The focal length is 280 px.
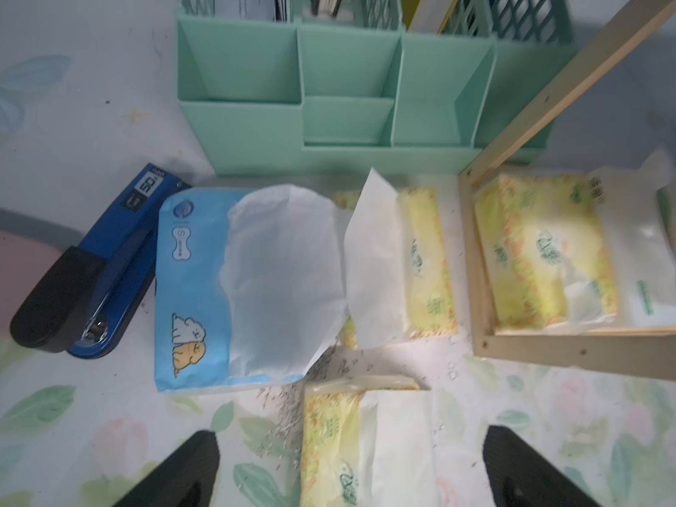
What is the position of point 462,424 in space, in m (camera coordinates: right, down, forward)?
(0.118, 0.152, 0.254)

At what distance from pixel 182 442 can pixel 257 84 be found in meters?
0.291

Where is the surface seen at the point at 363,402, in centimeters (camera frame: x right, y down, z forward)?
(1.9, 10.6, 20.8)

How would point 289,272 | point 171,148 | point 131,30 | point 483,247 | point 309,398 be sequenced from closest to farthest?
point 289,272 < point 309,398 < point 483,247 < point 171,148 < point 131,30

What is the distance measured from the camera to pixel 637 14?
0.149m

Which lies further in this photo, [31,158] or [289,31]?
[31,158]

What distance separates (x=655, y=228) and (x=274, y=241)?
0.329 meters

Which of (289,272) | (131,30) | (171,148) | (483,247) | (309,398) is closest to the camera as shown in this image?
(289,272)

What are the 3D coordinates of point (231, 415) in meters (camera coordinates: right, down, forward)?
(-0.090, 0.129, 0.237)

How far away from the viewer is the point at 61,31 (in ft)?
0.993

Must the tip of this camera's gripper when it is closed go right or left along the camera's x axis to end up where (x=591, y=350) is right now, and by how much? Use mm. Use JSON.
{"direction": "right", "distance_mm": 145}

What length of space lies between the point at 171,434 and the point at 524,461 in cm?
26.0

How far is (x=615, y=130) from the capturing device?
14.16 inches

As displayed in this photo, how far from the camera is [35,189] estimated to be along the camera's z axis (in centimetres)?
26.5

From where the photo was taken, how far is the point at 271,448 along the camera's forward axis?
0.769ft

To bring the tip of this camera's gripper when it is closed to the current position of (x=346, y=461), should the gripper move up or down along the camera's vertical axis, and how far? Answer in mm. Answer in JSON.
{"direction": "down", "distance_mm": 84}

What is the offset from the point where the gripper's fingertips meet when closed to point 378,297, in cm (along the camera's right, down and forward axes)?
(2.7, -2.4, 12.2)

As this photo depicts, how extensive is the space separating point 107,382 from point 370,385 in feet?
0.699

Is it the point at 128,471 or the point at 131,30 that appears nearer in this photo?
the point at 128,471

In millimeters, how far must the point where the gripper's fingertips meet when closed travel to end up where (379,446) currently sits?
136

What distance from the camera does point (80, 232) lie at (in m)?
0.260

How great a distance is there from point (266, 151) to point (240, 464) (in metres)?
0.246

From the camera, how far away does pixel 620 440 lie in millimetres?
269

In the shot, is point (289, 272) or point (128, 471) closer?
point (289, 272)

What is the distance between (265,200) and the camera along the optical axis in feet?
0.682

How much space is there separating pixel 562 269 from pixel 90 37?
48.4 centimetres

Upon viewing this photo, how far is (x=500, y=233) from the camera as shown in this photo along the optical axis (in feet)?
0.791
